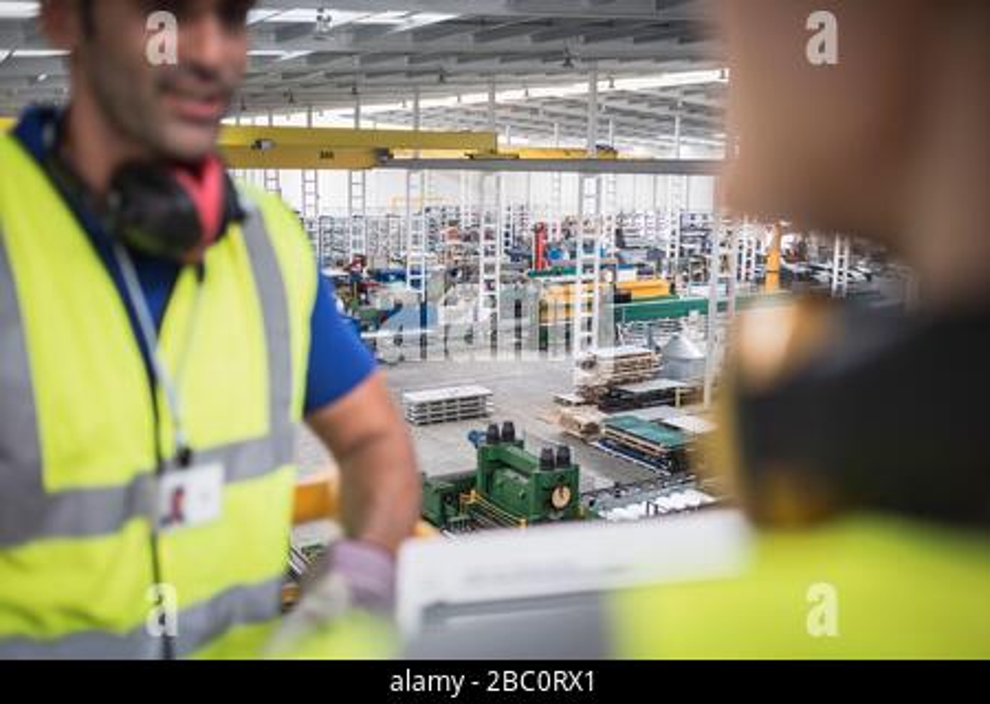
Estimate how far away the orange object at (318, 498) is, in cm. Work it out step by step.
Edges: (320, 474), (320, 521)
True span ~ 7.9 cm
Span in the image = 521 - 474 = 47 px
Focal length ~ 980 px
Distance from the camera = focal length * true span / span in the image = 980 * 7.9 / 47 = 164.7 cm
